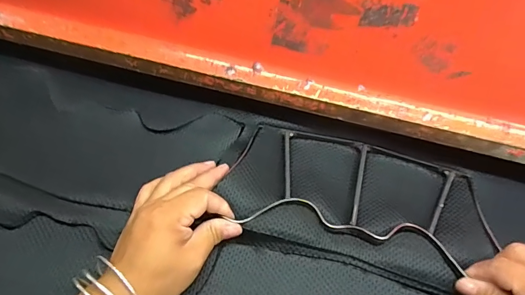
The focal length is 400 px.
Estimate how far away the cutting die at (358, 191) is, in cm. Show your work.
Endpoints: (230, 167), (490, 228)
Real size ~ 27.0 cm
Apparent size = sqrt((490 - 230)**2 + (228 - 167)**2) = 267 px
Depth = focal length * real size / apparent size = 400 * 27.0 / 267 = 40.4 cm
